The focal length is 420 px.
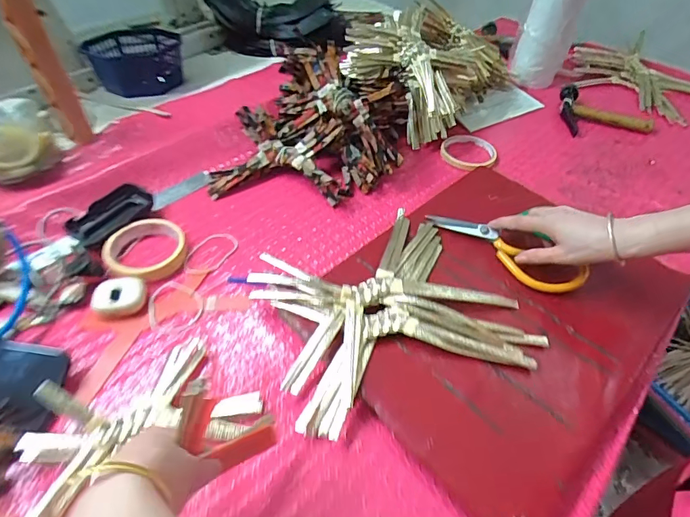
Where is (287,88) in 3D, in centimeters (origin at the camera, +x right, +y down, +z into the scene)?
(-9.7, -28.6, 71.2)

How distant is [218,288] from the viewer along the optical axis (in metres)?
0.503

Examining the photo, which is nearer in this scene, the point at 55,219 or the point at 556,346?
the point at 556,346

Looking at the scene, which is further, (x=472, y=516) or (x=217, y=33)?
(x=217, y=33)

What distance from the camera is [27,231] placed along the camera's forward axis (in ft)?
1.746

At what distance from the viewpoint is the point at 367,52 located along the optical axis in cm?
68.4

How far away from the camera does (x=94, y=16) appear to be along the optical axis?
994mm

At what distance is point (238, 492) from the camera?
0.365 metres

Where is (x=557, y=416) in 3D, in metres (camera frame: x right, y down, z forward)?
(0.197, 0.146, 0.391)

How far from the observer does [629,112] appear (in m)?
0.795

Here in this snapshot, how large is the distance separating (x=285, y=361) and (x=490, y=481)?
221 mm

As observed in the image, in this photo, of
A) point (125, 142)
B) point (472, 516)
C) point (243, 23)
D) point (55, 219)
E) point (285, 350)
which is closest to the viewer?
point (472, 516)

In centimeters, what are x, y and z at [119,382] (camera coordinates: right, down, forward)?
(-22.4, 12.3, 42.1)

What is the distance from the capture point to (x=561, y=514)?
13.71 inches

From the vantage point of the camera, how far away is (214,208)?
59.5cm

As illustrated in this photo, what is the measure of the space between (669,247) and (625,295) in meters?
0.106

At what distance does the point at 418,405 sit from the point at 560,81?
0.774 meters

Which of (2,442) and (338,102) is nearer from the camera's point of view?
(2,442)

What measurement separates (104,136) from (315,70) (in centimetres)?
32.5

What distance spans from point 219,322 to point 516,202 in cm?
43.3

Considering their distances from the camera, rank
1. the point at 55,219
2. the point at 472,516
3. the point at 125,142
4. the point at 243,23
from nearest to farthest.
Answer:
the point at 472,516 → the point at 55,219 → the point at 125,142 → the point at 243,23

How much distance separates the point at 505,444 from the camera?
37.9cm

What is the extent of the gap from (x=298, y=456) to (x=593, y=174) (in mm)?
613
